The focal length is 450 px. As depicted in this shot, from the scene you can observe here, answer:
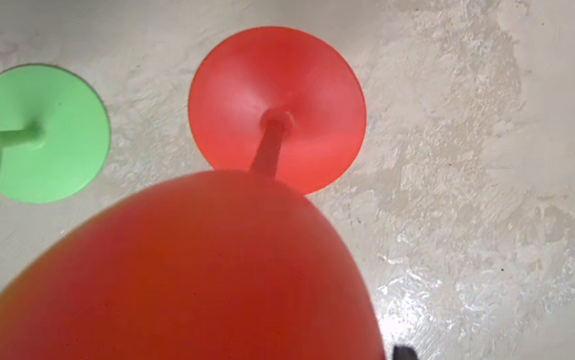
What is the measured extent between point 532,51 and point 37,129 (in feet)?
1.04

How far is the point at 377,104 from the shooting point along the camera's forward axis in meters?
0.29

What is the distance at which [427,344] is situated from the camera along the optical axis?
1.046 ft

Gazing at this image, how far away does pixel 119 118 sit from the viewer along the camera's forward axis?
30.0 centimetres

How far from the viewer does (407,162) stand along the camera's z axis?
0.982 feet

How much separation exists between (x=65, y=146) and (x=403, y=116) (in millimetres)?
206

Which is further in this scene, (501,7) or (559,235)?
(559,235)

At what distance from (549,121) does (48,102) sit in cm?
32.2

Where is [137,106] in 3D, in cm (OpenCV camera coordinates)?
(-8.7, -4.3, 29.9)

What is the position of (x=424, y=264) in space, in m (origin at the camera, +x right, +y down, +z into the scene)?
(0.097, 0.055, 0.310)

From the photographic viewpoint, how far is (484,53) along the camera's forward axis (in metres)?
0.29

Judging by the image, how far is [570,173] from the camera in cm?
29.7

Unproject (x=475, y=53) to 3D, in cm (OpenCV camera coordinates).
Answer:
(12.9, -8.1, 28.6)

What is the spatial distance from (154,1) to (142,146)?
0.08 metres

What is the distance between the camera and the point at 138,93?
297 millimetres

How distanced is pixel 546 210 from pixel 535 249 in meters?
0.03

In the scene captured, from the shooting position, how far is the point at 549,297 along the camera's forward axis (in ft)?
1.02

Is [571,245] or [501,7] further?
[571,245]

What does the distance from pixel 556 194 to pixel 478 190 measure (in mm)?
61

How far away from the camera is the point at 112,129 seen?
0.30 meters
